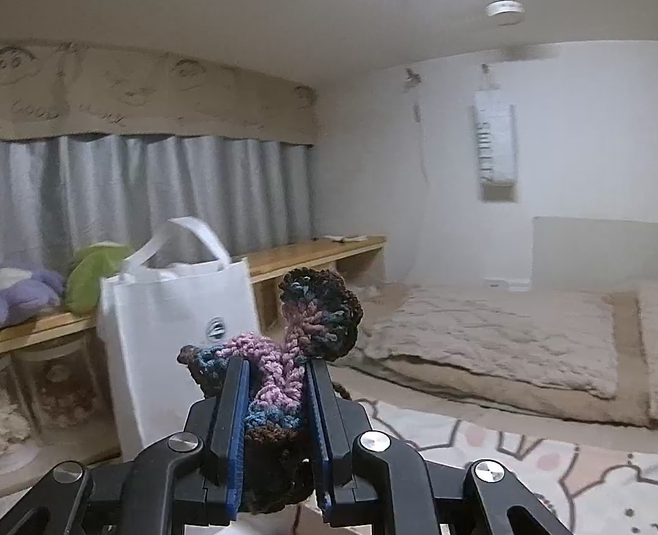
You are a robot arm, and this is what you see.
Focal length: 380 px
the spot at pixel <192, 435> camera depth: 2.9 inches.
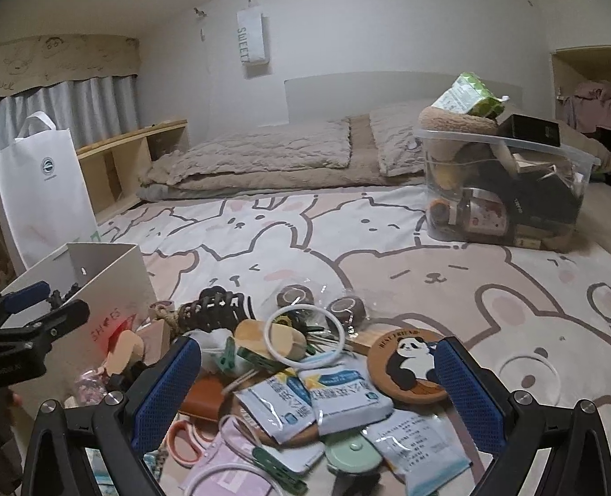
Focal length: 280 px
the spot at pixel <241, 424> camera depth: 7.7 inches.
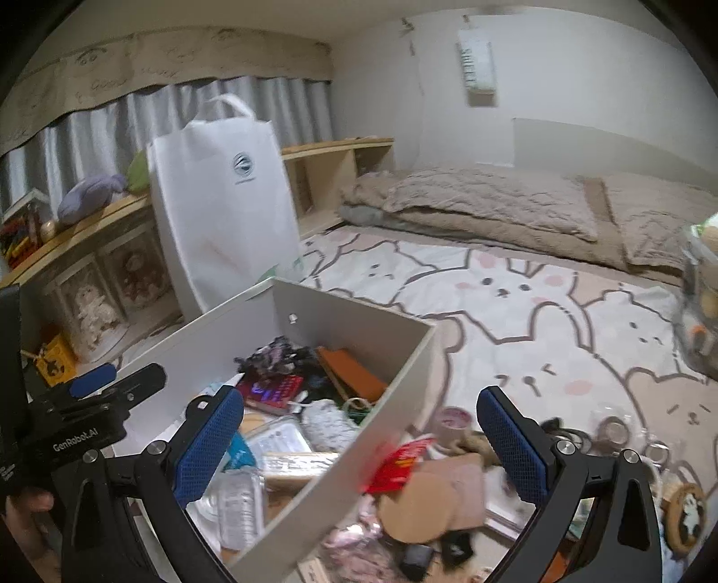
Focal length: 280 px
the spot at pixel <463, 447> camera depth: 9.0 inches.
